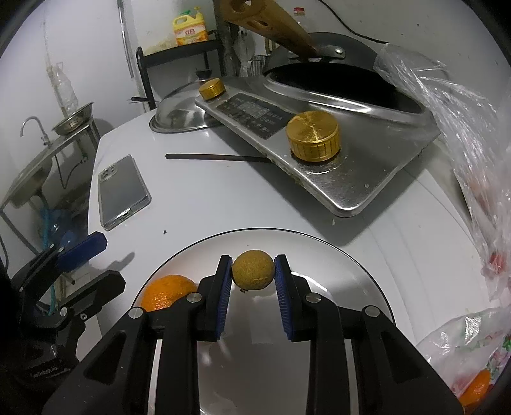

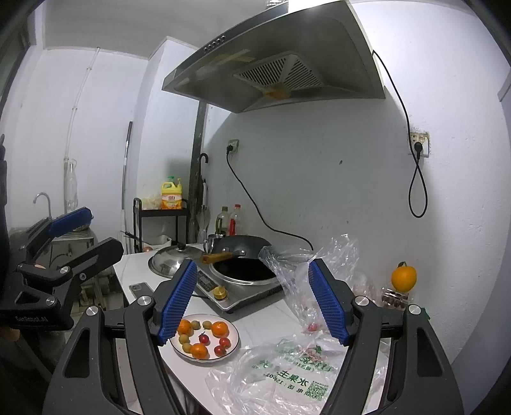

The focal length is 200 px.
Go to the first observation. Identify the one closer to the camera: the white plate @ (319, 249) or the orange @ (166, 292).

The orange.

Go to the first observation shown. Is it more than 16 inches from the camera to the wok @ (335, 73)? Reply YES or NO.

NO.

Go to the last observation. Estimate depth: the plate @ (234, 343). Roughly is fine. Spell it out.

Sixteen inches.

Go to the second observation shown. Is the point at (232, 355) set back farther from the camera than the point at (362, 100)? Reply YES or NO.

NO.

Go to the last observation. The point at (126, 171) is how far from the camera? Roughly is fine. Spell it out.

Fifty-five inches.

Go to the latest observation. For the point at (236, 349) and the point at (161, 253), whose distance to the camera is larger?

The point at (161, 253).

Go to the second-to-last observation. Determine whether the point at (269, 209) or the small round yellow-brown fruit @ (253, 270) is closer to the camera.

The small round yellow-brown fruit @ (253, 270).

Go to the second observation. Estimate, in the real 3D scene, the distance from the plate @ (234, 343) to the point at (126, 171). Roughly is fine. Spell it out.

Sixty-one inches.

